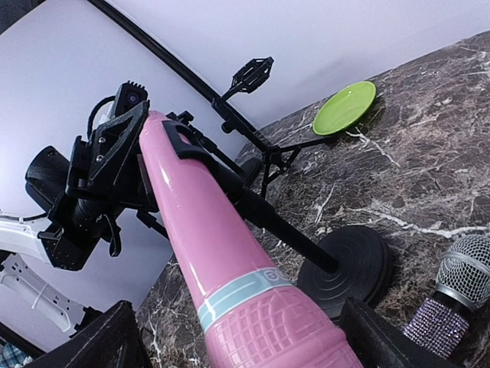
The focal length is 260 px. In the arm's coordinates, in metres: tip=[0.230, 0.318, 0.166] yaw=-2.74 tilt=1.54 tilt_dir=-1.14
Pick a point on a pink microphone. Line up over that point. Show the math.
Pink microphone: at (259, 321)
Spot straight below the gripper: (239, 317)
Error right in the image ≈ 0.019 m
Error up in the image ≈ -0.016 m
Image right, in the arm's axes = (cos(yaw), sin(yaw)) = (cos(-2.74), sin(-2.74)) = (-0.920, -0.391)
Image up, in the arm's axes = (-sin(yaw), cos(yaw)) = (0.391, -0.920)
Move = error right · image right + error up · image up = 0.019 · (-0.920, -0.391) + (-0.016) · (0.391, -0.920) = (-0.024, 0.007) m
Goal = tip + move = (0.230, 0.318) + (-0.024, 0.007) = (0.206, 0.325) m
Distance to move = √((-0.024)² + 0.007²) = 0.025 m
Lined up already (within 0.02 m)? 0.025 ≥ 0.02, so no
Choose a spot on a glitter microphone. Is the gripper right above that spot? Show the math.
Glitter microphone: at (438, 327)
Spot straight below the gripper: (239, 317)
Error right in the image ≈ 0.058 m
Error up in the image ≈ 0.001 m
Image right, in the arm's axes = (cos(yaw), sin(yaw)) = (cos(-2.74), sin(-2.74)) = (-0.920, -0.391)
Image up, in the arm's axes = (-sin(yaw), cos(yaw)) = (0.391, -0.920)
Move = error right · image right + error up · image up = 0.058 · (-0.920, -0.391) + 0.001 · (0.391, -0.920) = (-0.053, -0.024) m
Goal = tip + move = (0.230, 0.318) + (-0.053, -0.024) = (0.177, 0.294) m
Distance to move = √((-0.053)² + (-0.024)²) = 0.058 m
Lined up (within 0.02 m)? 0.058 ≥ 0.02, so no
